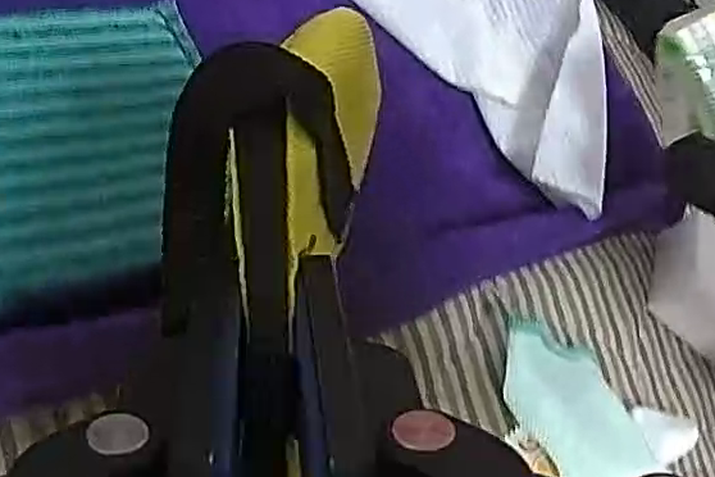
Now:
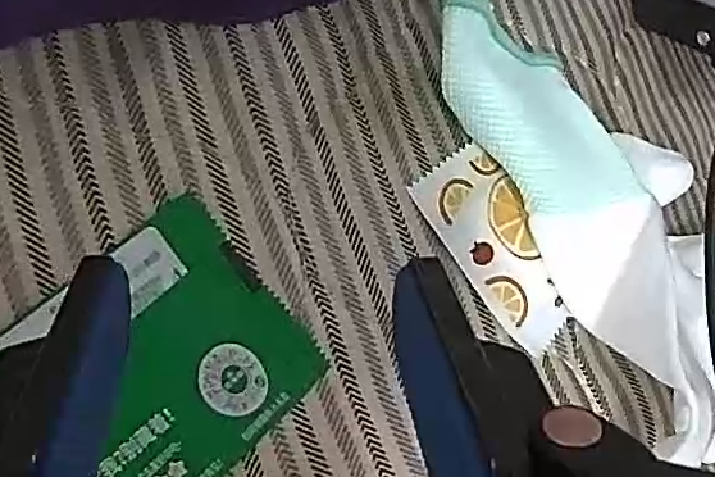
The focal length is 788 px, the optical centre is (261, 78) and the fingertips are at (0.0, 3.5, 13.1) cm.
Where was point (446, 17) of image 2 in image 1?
[510, 338]
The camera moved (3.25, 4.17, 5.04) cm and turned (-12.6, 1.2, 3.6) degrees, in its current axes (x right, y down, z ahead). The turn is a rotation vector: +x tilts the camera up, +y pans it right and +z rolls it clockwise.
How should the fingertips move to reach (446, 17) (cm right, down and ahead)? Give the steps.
Match in image 1: (510, 338)
Lens distortion: too large to triangulate
Depth ≈ 21.2 cm
Right of the camera = (x − centre x) × depth / focal length = (446 − 261) × 21.2 / 788 = 5.0 cm
Down from the camera = (y − centre y) × depth / focal length = (17 − 78) × 21.2 / 788 = -1.6 cm
From the fingertips = (right, down, depth) − fingertips = (5.0, -1.6, 21.2) − (0.0, 3.5, 13.1) = (5.0, -5.1, 8.1) cm
Between the fingers? no
